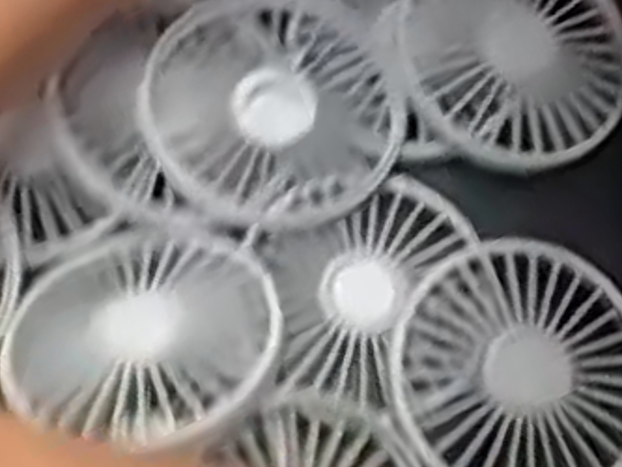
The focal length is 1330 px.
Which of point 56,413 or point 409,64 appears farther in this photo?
point 409,64

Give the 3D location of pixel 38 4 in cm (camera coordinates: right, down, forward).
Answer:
(-7.4, -6.2, 36.1)

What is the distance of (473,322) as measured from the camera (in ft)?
1.45

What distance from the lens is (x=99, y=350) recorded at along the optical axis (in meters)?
0.41

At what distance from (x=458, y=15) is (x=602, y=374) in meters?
0.13

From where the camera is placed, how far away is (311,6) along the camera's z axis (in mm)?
471

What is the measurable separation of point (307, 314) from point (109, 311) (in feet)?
0.21

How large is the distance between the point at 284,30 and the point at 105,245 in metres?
0.10

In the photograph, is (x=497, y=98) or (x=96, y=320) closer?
(x=96, y=320)

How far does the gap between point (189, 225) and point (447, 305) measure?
0.296 ft

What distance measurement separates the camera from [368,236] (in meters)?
0.45

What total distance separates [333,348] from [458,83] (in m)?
0.10

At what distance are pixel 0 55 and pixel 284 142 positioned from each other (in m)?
0.12

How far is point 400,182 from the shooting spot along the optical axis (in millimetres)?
456

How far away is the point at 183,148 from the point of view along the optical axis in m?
0.45

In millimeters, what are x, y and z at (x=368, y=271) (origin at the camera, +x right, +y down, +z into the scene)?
(19, 13, 441)

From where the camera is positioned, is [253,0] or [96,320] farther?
[253,0]

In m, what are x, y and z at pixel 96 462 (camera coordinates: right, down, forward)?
(-0.052, 0.056, 0.326)

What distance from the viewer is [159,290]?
1.381 feet

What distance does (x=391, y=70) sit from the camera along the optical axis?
460mm

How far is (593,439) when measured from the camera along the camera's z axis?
428 mm
